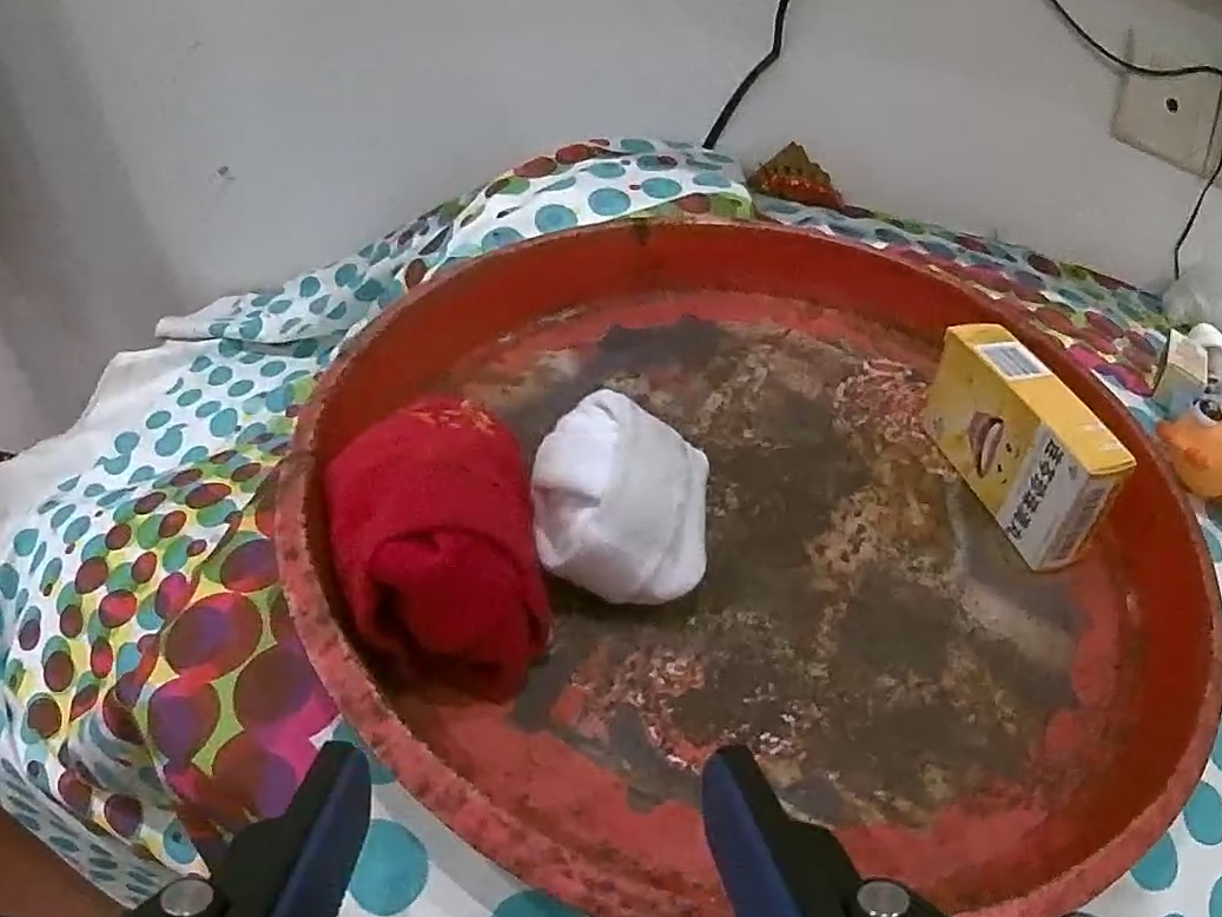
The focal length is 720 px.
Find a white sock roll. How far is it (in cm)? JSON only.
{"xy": [625, 515], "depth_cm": 19.3}
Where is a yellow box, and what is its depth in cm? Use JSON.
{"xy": [1030, 444], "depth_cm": 20.5}
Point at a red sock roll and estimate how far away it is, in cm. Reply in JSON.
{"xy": [434, 560], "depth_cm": 16.2}
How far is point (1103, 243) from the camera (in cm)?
37.4
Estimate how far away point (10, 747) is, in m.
0.34
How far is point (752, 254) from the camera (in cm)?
32.2
